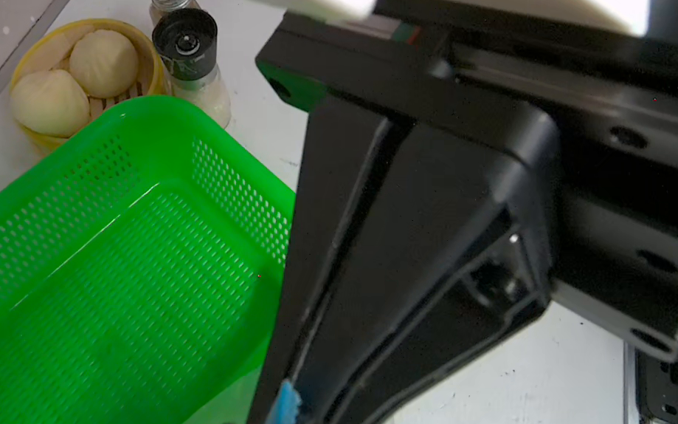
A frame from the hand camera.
200 millimeters: is the grinder at (191, 49) farther than that from the camera? Return a boolean.

True

hey which is further back, the spot at pixel (661, 137) or the spot at pixel (2, 26)

The spot at pixel (2, 26) is the farther one.

Camera distance of the spot at pixel (409, 38)? No need to be exact.

It's about 106 millimeters away.

Compute the depth of the spot at pixel (149, 352) in camera coordinates. No need to be exact.

It's about 443 millimeters away.

